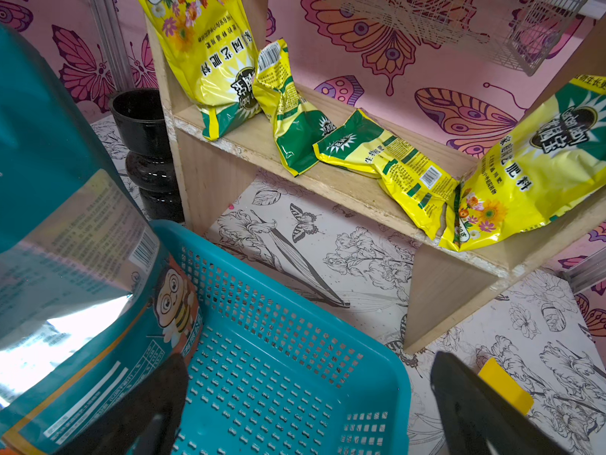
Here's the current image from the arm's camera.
how far from the teal foil bag @ column 33, row 236 are the gripper tips right now
(in cm) Answer in JSON.
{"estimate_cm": 19.0}
If the end effector wanted to touch the teal basket @ column 387, row 378, how should it shift along each of its own axes? (in cm) Answer in JSON. Count right and down and forward as positive.
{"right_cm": 7.9, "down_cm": 17.3, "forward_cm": 11.3}
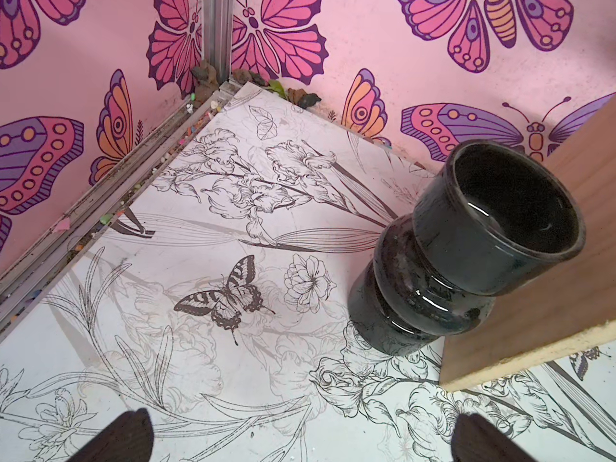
how far from the black pot @ column 480, row 244 are the gripper tips right now
(in cm) Answer in JSON.
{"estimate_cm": 14.5}
